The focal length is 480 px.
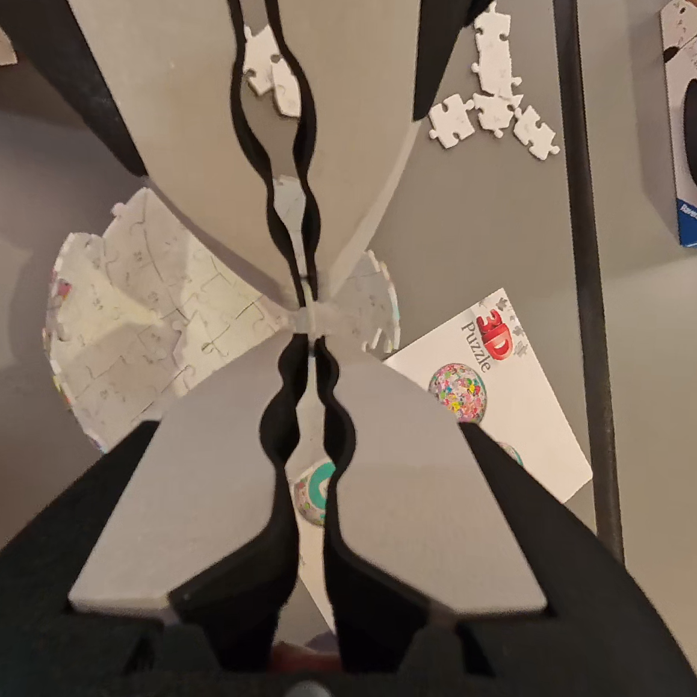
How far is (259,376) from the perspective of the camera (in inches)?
4.14

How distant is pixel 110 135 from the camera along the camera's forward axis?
0.10 metres

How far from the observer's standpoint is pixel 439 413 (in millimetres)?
98

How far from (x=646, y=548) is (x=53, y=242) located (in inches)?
16.98

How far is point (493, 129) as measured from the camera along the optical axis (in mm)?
344

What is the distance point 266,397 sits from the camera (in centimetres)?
9.8

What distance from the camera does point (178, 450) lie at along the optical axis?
84 millimetres

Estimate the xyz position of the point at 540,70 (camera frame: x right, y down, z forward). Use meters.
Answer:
(0.133, -0.195, 0.369)

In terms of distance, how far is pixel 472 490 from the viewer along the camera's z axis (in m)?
0.08

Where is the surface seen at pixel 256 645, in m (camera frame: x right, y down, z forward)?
(-0.048, 0.154, 0.239)

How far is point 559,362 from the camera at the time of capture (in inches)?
13.72

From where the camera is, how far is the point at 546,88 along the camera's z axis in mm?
370

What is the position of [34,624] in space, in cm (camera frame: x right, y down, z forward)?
(-3.9, 3.4, 5.5)
